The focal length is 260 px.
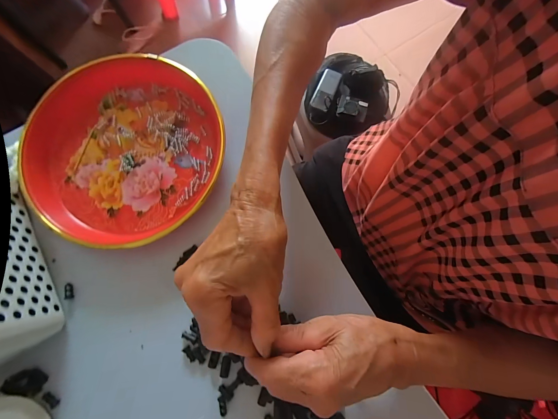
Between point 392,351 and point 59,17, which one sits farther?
point 59,17

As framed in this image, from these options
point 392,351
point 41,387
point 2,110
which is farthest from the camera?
point 2,110

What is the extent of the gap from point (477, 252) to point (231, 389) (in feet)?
0.836

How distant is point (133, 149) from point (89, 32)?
144.8 centimetres

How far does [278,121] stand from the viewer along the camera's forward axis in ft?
0.683

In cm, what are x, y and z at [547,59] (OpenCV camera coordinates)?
(14.7, -8.2, 14.2)

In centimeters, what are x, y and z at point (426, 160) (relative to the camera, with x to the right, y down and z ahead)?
(13.1, -4.3, 23.0)

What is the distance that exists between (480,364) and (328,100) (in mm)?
654

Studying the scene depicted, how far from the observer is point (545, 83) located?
140 mm

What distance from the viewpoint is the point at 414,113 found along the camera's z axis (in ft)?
0.812

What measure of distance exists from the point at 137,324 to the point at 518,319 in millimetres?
374

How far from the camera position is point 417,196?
0.915 ft

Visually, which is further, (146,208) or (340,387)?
(146,208)

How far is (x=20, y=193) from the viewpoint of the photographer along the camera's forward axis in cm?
28.7

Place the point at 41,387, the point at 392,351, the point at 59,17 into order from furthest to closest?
the point at 59,17 > the point at 41,387 > the point at 392,351

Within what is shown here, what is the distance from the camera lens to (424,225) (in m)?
0.281

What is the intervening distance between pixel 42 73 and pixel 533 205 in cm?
168.2

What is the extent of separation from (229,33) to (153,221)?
59.74 inches

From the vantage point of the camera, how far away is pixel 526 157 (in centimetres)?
16.3

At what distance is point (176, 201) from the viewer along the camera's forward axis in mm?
295

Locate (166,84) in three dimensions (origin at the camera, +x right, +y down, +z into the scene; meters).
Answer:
(-0.137, -0.152, 0.318)

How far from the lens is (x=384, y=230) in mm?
361

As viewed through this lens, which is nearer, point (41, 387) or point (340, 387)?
point (340, 387)
